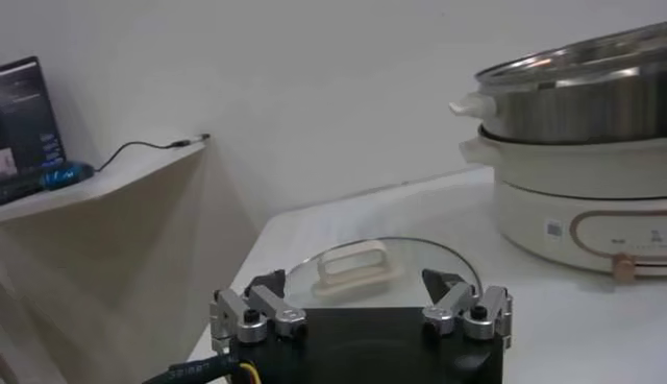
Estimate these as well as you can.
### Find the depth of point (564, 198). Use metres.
0.353

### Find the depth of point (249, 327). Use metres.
0.157

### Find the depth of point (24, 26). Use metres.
0.759

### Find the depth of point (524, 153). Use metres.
0.368

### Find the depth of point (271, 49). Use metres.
0.728

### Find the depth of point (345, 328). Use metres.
0.162

